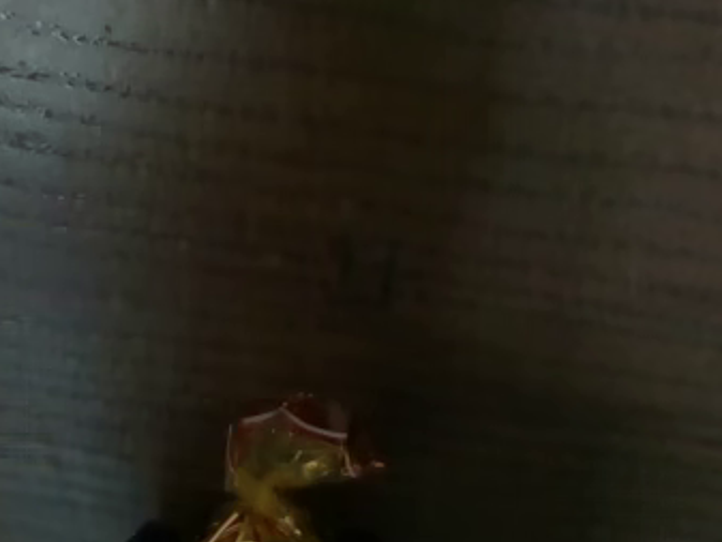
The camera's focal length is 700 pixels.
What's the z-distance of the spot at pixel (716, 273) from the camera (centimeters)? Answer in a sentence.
The estimated depth of the spot at pixel (716, 273) from the camera is 9.2 cm.

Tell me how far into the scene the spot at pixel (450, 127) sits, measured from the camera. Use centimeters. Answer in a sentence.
The z-distance from the camera to the spot at pixel (450, 127) is 8.3 cm.

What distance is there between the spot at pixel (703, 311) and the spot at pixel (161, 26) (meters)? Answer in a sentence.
The straight-line distance between the spot at pixel (703, 311) and the spot at pixel (161, 26) is 0.074 m.

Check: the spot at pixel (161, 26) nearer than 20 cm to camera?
yep

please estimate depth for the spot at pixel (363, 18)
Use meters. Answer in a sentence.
In camera coordinates, the spot at pixel (363, 18) has a depth of 0.079 m.

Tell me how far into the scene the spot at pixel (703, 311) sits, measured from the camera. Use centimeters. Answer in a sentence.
Seen from the camera, the spot at pixel (703, 311) lies at a depth of 9.3 cm.

